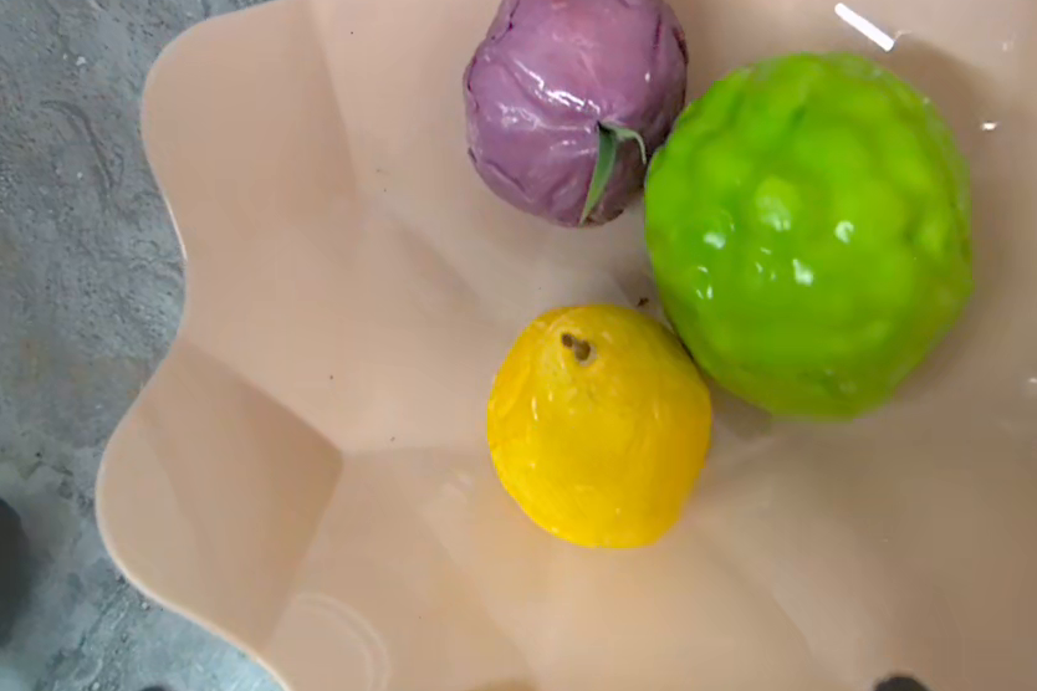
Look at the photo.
Question: In a selfie-style mirrored version of this photo, is the green fruit near (x=811, y=184) on the left side?
A: yes B: no
Answer: A: yes

Question: A person stands opposite the camera, facing it. Is 'reach left from the green fruit near (x=811, y=184)' the right advice for getting the purple round fruit near (x=578, y=70)?
A: yes B: no
Answer: B: no

